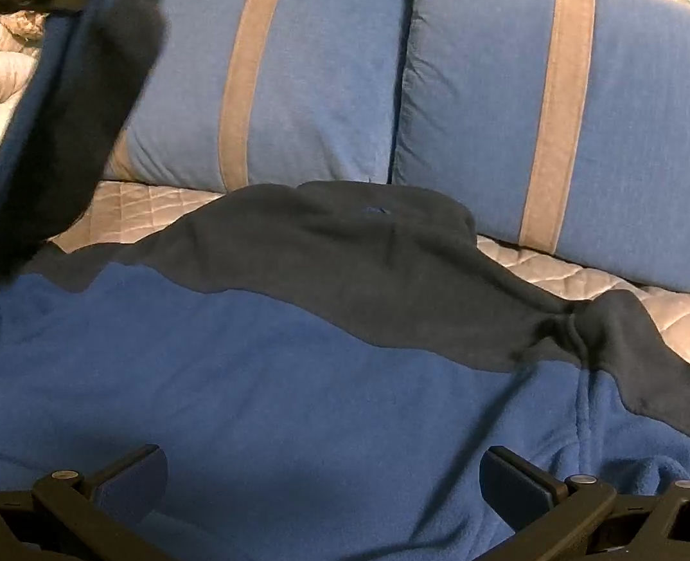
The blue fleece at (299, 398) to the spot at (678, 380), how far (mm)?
300mm

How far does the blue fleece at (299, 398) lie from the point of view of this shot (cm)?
30.1cm

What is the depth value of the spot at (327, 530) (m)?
0.229m

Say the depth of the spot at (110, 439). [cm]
25.5cm

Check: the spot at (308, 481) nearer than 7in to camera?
no

